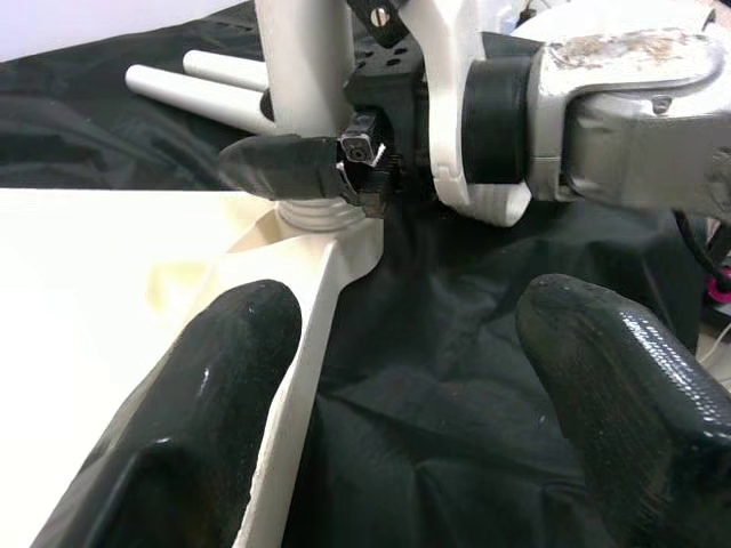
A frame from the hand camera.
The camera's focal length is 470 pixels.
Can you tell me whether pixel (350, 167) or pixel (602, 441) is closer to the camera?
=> Pixel (602, 441)
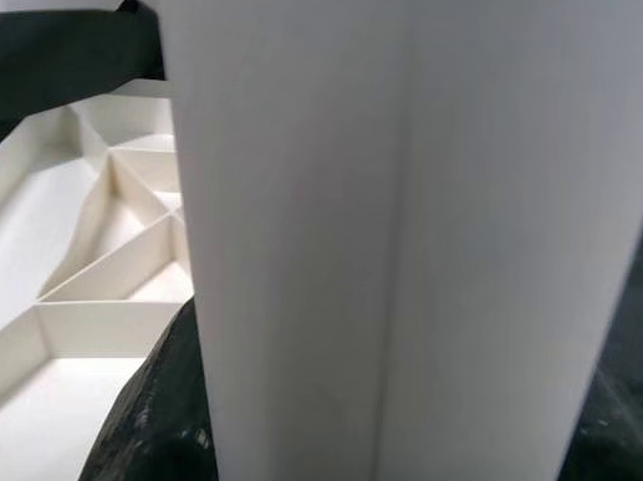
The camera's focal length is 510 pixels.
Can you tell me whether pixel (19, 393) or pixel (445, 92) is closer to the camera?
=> Pixel (445, 92)
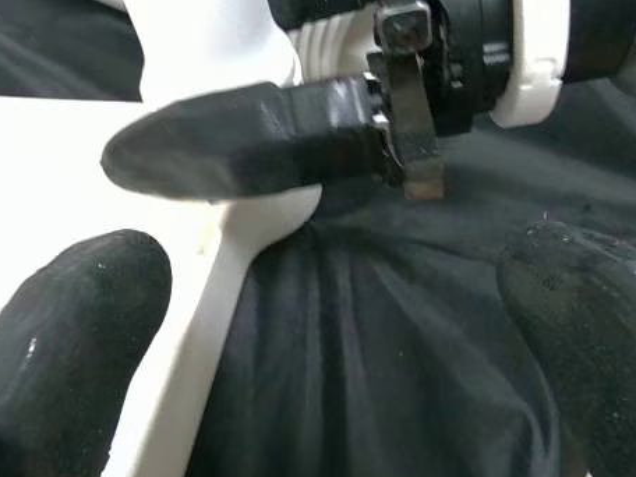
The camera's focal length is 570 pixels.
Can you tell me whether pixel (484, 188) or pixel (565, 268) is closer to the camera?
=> Pixel (565, 268)
